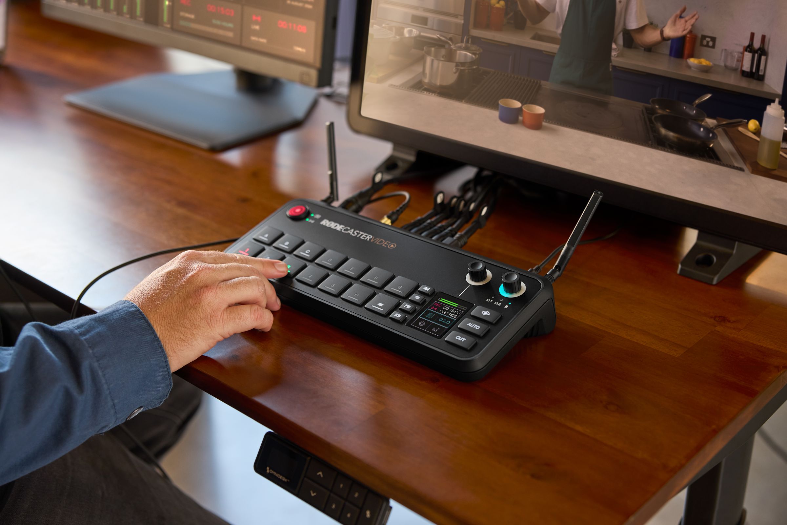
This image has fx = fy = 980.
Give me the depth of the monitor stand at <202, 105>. Approx. 116.5 centimeters
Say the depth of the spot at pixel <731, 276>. Approx. 82.7 centimeters
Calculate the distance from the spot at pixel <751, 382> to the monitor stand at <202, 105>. Approx. 72.1 centimeters
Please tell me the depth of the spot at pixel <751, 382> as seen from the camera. Approx. 69.9 centimeters
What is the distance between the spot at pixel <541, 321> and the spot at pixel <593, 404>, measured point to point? Approx. 8.0 centimeters
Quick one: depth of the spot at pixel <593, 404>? Approx. 67.0 centimeters
